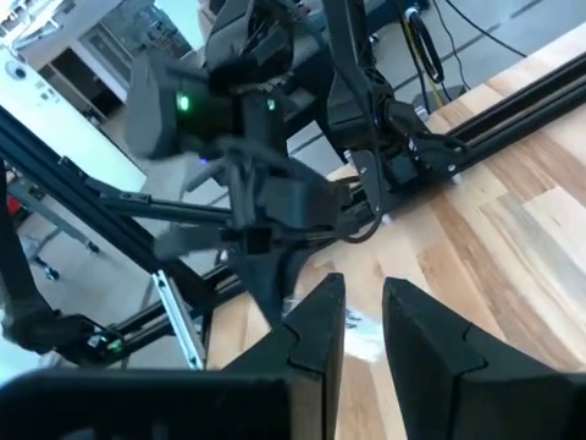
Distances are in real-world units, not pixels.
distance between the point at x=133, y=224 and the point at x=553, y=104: 566 millimeters
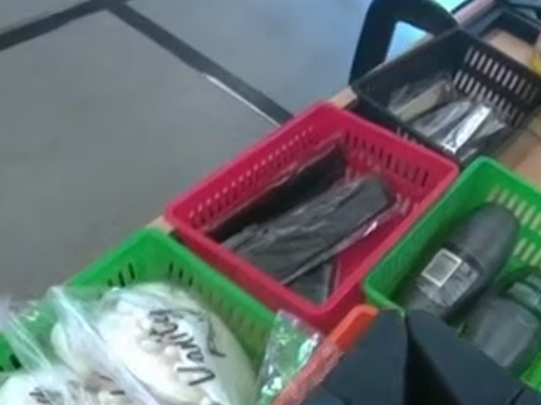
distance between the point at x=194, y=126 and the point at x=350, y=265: 1394 millimeters
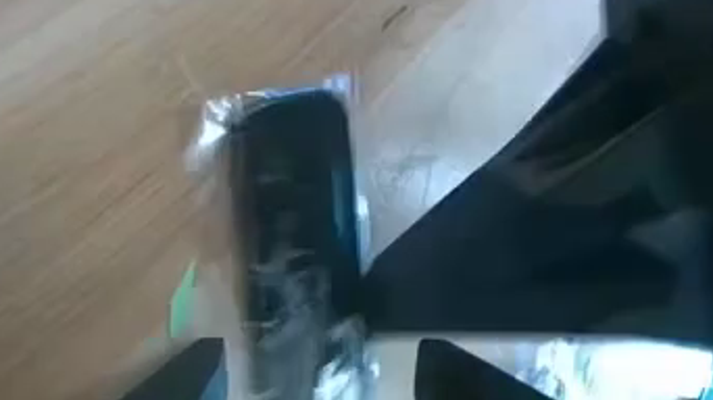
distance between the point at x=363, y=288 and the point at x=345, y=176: 23 millimeters
